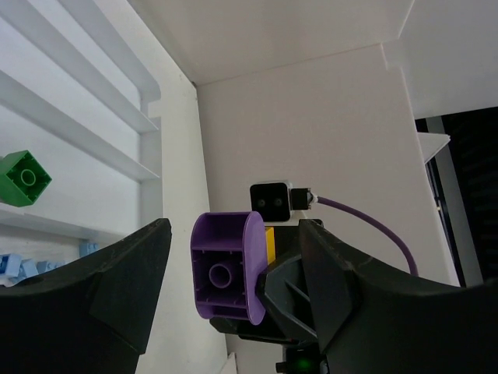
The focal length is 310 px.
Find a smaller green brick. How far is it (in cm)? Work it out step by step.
Position in the image: (25, 179)
Edge pixels: (26, 150), (26, 205)
Size in pixels = 205 − 150 = 55 px
Physical size ≈ 4.3 cm
Distance from the camera = focal length × physical size / size in pixels = 310 × 4.3 / 55 = 24.2 cm
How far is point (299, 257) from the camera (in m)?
0.218
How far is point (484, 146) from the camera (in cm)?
281.1
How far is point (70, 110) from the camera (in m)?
0.329
